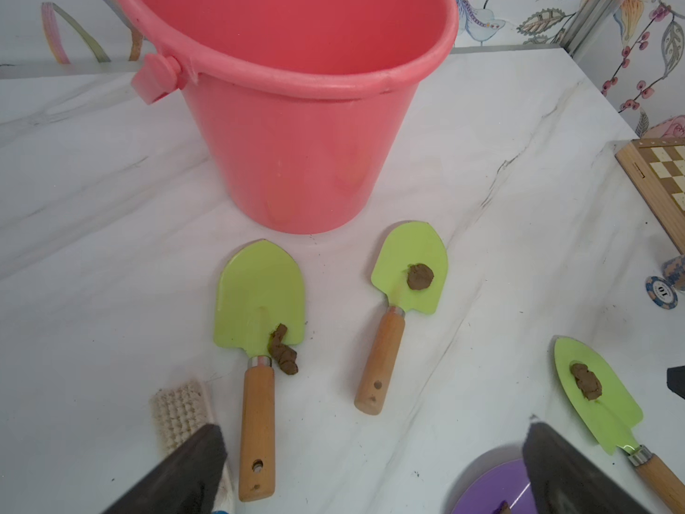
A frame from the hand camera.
Reading the objects left to right like words in a sentence, does the green trowel at (609,414) come before or after the lime-green hand trowel at (260,284)? Answer in JSON.
Answer:
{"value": "after"}
A graduated filter darkens the photo progressively toward its top edge. Which of the green trowel at (609,414) or the lime-green hand trowel at (260,284) gets darkened more? Answer in JSON.
Answer:
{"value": "the lime-green hand trowel"}
To touch the green trowel at (609,414) and then the lime-green hand trowel at (260,284), should the gripper travel to the left or right? Answer in JSON.
Answer:
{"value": "left"}
